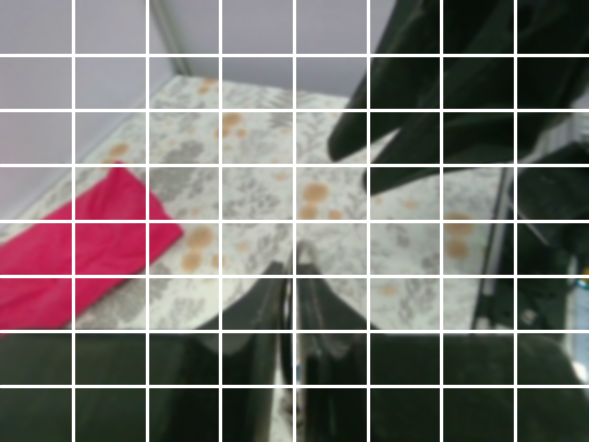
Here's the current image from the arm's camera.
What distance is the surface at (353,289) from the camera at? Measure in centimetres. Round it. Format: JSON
{"answer_cm": 44}
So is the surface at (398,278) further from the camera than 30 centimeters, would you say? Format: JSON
{"answer": true}
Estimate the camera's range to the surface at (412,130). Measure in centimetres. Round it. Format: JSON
{"answer_cm": 14}
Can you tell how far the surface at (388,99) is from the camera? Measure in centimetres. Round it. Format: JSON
{"answer_cm": 17}
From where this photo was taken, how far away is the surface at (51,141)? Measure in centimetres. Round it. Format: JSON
{"answer_cm": 65}
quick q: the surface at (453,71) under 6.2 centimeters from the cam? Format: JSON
{"answer": false}
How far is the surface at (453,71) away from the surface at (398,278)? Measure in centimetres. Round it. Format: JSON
{"answer_cm": 33}
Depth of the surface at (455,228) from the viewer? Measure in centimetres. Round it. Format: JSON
{"answer_cm": 47}
